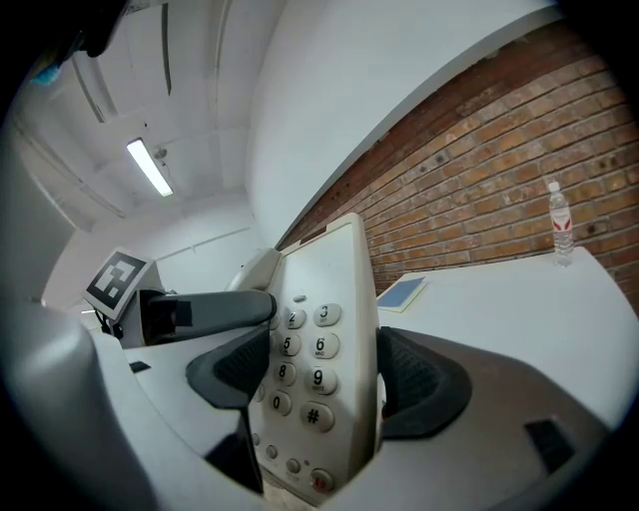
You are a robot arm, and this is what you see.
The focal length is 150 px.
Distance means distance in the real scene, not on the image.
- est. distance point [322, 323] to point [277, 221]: 200 cm
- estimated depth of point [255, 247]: 303 cm
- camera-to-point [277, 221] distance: 194 cm
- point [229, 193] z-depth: 298 cm
